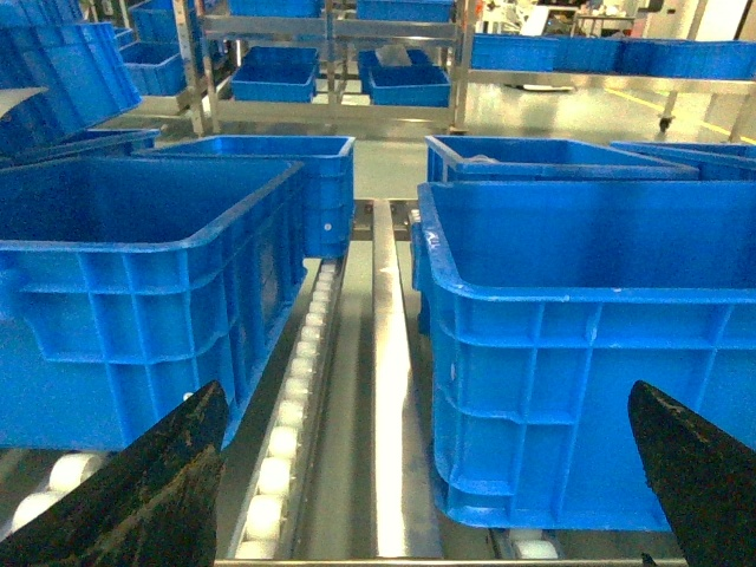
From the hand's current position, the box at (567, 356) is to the right.
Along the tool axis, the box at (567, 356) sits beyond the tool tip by 0.123 meters.
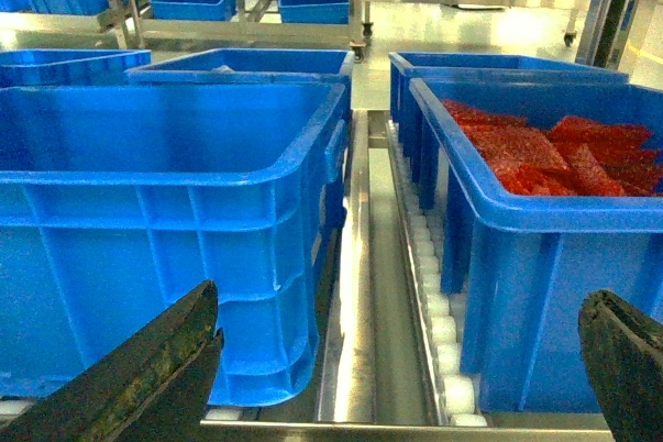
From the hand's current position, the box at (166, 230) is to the left.
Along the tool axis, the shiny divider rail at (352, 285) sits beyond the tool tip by 0.268 meters.
